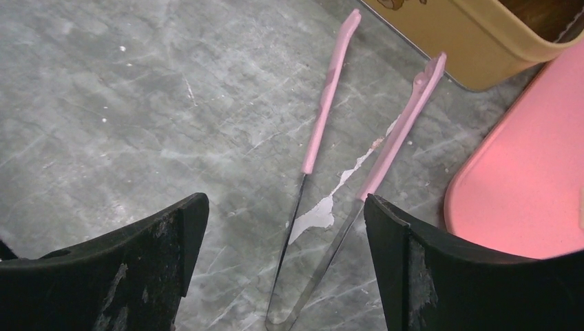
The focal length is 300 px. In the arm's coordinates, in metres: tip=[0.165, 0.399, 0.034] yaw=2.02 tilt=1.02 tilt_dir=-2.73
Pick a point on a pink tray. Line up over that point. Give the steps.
Pink tray: pixel (512, 208)
Going straight down, the gripper lands at: (285, 202)
Error right in the picture ≈ 0.141 m
Error up in the picture ≈ -0.004 m
Picture right, in the arm's axes = (cos(yaw), sin(yaw)) = (cos(2.02), sin(2.02)) = (-0.434, 0.901)
Picture up, in the arm's axes = (-sin(yaw), cos(yaw)) = (-0.901, -0.434)
Move = error right × picture right + error up × picture up = 0.141 × (-0.434, 0.901) + (-0.004) × (-0.901, -0.434) = (-0.058, 0.129) m
Target = tip + move = (0.165, 0.399) + (-0.058, 0.129) = (0.107, 0.528) m
Distance to move = √((-0.058)² + 0.129²) = 0.141 m
Lined up already (within 0.02 m)? 0.141 ≥ 0.02, so no
